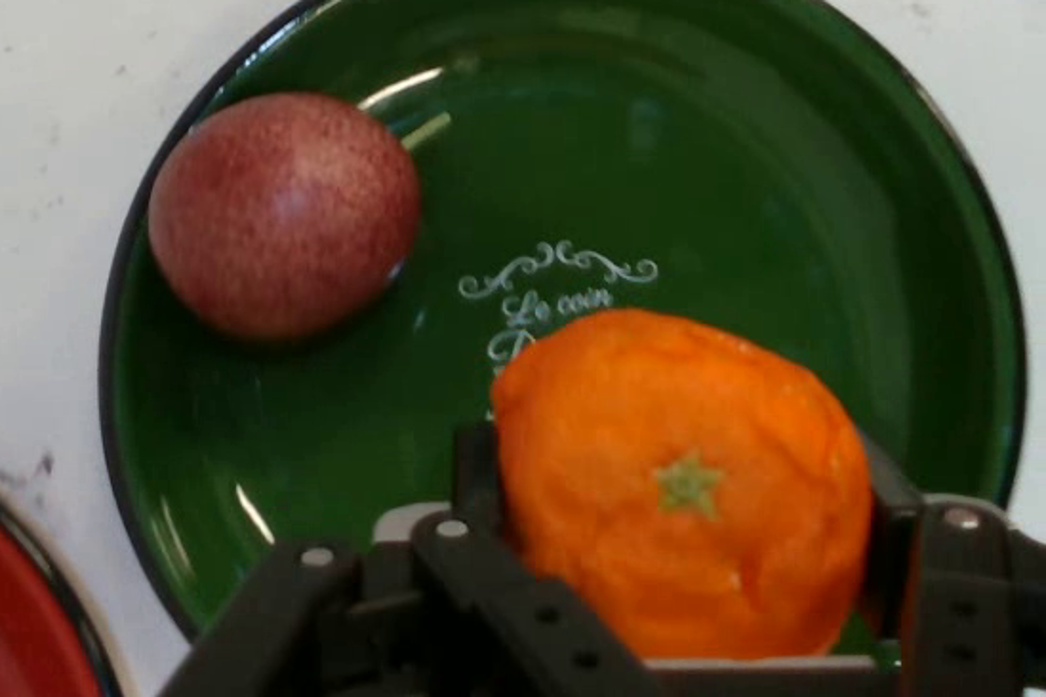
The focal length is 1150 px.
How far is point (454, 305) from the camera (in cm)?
31.7
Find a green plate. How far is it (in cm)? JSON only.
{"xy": [641, 124], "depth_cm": 32.6}
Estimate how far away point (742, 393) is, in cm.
15.6
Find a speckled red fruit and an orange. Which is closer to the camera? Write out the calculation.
Speckled red fruit: at (284, 202), depth ≈ 26.4 cm
Orange: at (686, 478), depth ≈ 15.1 cm
Comparison: 15.1 < 26.4
Closer to the camera: orange
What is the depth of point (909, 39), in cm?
33.0
